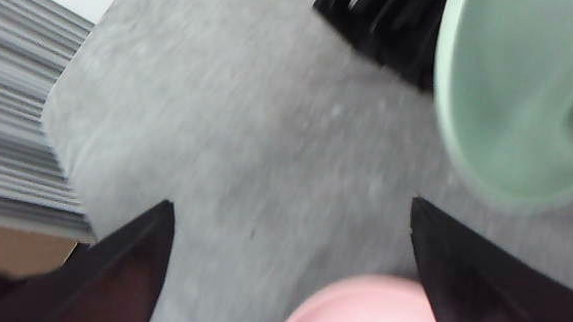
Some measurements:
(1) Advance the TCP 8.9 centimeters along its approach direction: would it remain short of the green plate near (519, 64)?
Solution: yes
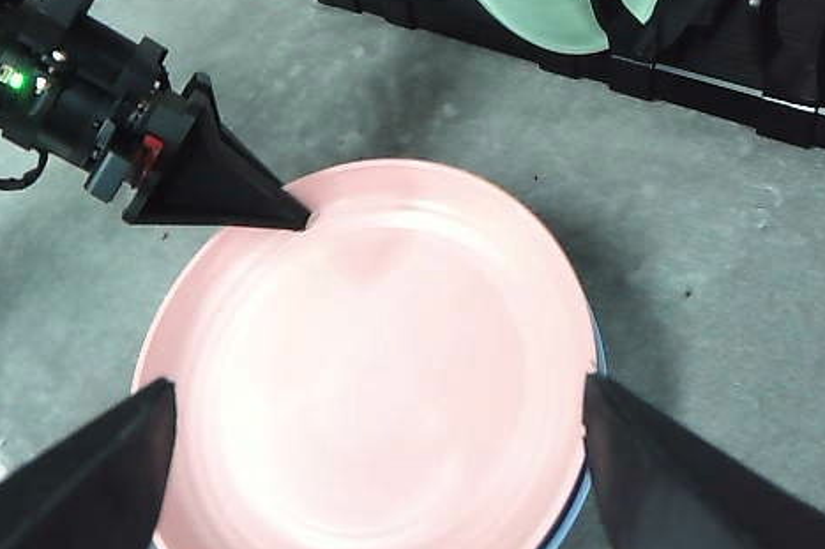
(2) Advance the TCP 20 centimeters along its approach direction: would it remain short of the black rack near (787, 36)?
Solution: yes
